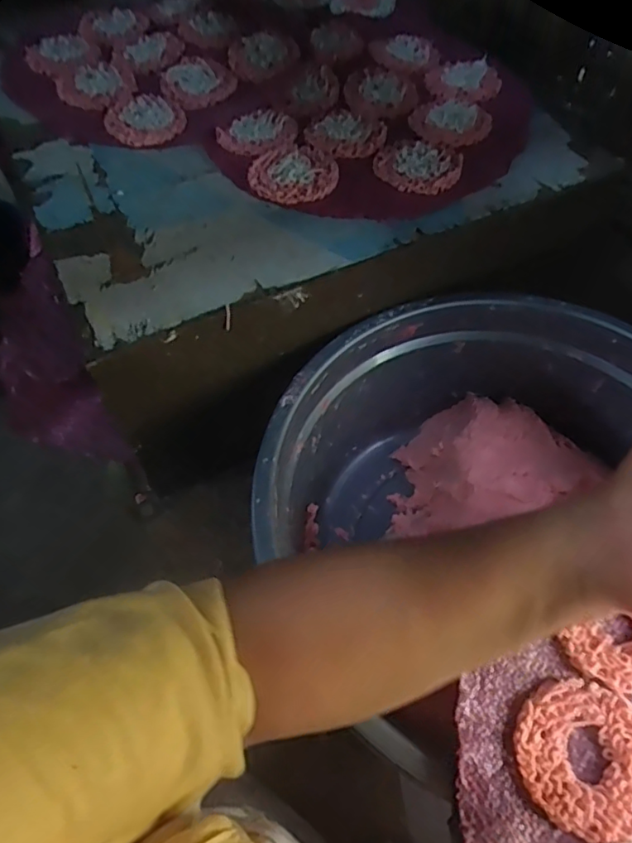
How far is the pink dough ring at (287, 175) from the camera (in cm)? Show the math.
Edge pixels: (248, 184), (338, 167)
Real span: about 8.6 cm
Span in the image = sqrt((338 - 248)^2 + (184 - 167)^2) = 92 px
Focal length: about 560 px
Distance from the camera = focal length * real span / span in the image = 560 * 8.6 / 92 = 52.3 cm
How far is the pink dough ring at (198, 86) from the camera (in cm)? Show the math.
Edge pixels: (160, 83), (237, 83)
Real span: about 8.3 cm
Span in the image = 237 - 160 = 77 px
Distance from the camera = focal length * real span / span in the image = 560 * 8.3 / 77 = 60.4 cm
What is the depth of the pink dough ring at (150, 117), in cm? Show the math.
Edge pixels: (103, 121), (186, 119)
Real span: about 8.4 cm
Span in the image = sqrt((186 - 103)^2 + (121 - 119)^2) = 83 px
Distance from the camera = focal length * real span / span in the image = 560 * 8.4 / 83 = 56.7 cm
